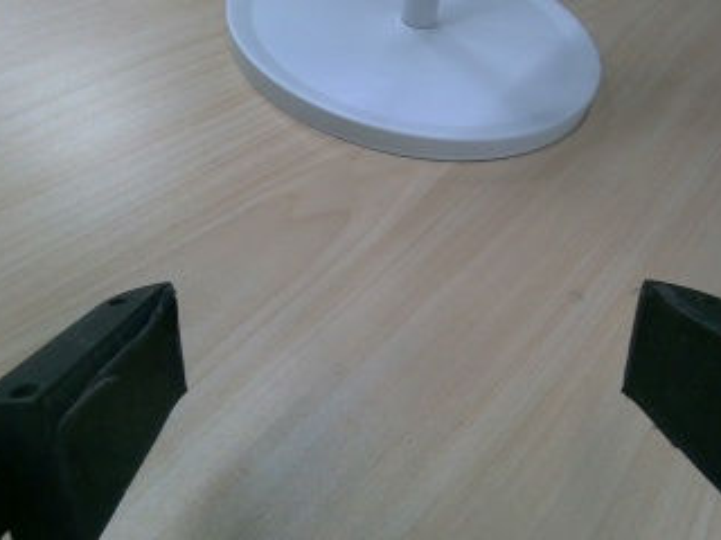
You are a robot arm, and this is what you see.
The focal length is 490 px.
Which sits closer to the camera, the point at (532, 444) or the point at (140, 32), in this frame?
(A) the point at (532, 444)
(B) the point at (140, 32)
A
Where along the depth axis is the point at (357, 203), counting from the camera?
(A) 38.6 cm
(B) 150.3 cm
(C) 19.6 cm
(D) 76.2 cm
C
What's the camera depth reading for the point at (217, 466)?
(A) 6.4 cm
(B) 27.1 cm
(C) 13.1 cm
C
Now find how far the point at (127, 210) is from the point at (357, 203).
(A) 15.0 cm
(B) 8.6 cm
B
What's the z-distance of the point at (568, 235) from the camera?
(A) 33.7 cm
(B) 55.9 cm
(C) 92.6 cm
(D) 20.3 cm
D
